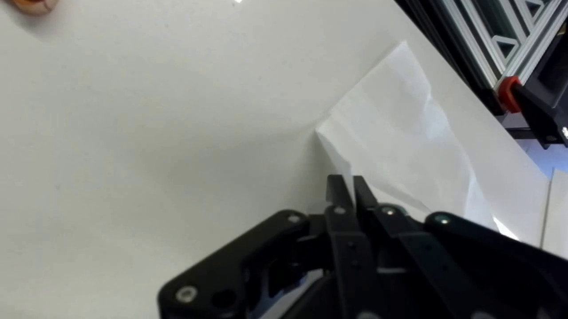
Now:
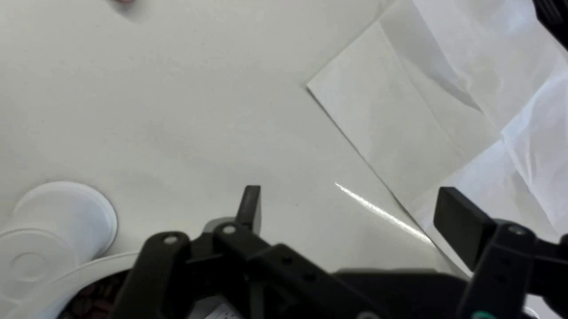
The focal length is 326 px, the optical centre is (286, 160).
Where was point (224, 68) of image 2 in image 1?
[159, 102]
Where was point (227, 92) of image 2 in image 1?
[162, 130]
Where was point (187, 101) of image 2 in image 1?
[109, 139]
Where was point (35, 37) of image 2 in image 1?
out of view
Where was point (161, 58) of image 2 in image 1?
[77, 84]
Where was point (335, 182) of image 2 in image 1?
hidden
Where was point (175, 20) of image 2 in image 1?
[99, 41]
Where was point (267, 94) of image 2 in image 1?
[210, 134]
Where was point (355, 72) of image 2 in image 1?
[307, 116]
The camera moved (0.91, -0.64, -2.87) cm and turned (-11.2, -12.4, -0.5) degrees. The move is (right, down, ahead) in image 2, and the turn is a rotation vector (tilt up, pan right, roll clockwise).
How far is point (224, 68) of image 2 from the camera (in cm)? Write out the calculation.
Same point in image 1: (159, 102)
Lens distortion: small
Corrected for the turn = (159, 102) rotated by (11.2, 12.4, 0.5) degrees = (231, 38)
Shift in y = 38 - 68 = -30 px
Pixels from centre = 38 - 160 = -122 px
Depth = (focal length * move down - pixels from centre * move ahead) / shift = (326 * (-0.64) - (-122) * (-2.87)) / (-30) = (-208.64 - 350.14) / (-30) = -558.78 / (-30) = 18.6 cm
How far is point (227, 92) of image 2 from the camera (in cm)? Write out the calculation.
Same point in image 1: (162, 130)
Lens distortion: small
Corrected for the turn = (162, 130) rotated by (11.2, 12.4, 0.5) degrees = (235, 66)
Shift in y = 66 - 92 = -26 px
Pixels from centre = 66 - 160 = -94 px
Depth = (focal length * move down - pixels from centre * move ahead) / shift = (326 * (-0.64) - (-94) * (-2.87)) / (-26) = (-208.64 - 269.78) / (-26) = -478.42 / (-26) = 18.4 cm
